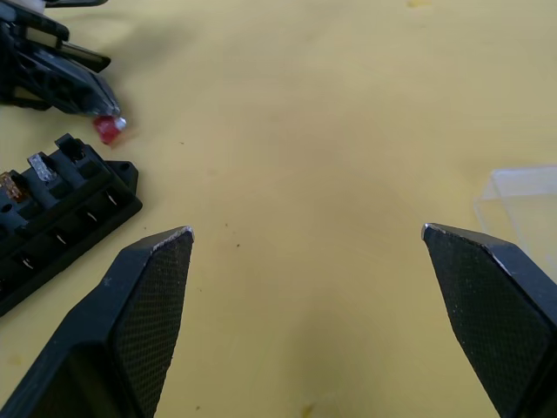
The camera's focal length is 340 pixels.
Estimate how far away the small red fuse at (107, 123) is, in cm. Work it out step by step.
Real size ≈ 1.7 cm
Endpoints: (100, 117), (119, 135)
Size in pixels = √((119 - 100)² + (135 - 117)²) = 26 px
Distance = focal length × real size / size in pixels = 340 × 1.7 / 26 = 22.2 cm
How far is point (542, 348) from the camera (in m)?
0.058
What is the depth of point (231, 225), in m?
0.170
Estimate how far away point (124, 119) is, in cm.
21.9
